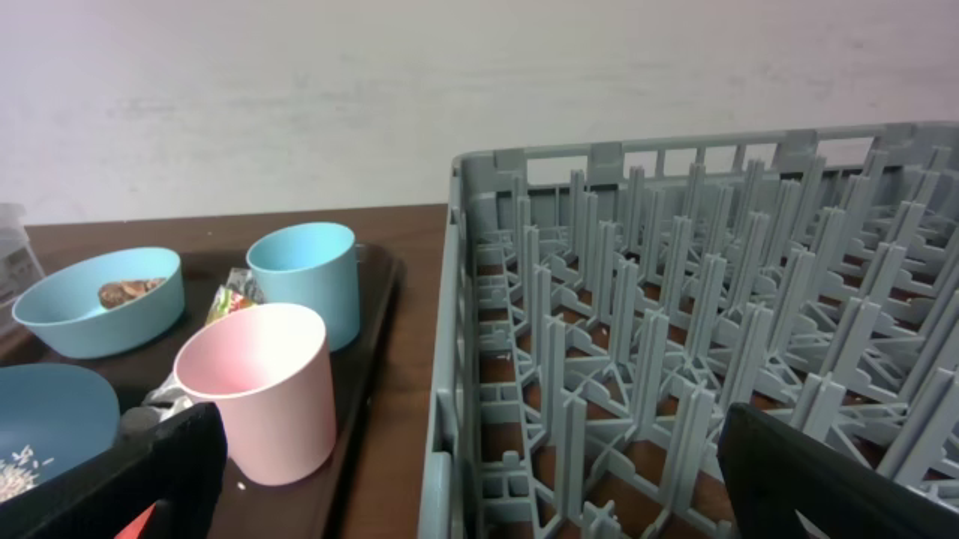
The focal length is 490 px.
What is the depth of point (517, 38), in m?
0.527
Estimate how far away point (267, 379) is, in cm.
29.8
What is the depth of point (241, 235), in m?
0.583
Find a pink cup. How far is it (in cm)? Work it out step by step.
Pixel: (250, 366)
Endpoints: (226, 316), (325, 459)
Span in the image = sqrt((325 - 226)^2 + (459 - 316)^2) = 174 px
True span: about 10.0 cm
Depth = focal length * true span / span in the image = 490 * 10.0 / 174 = 28.2 cm
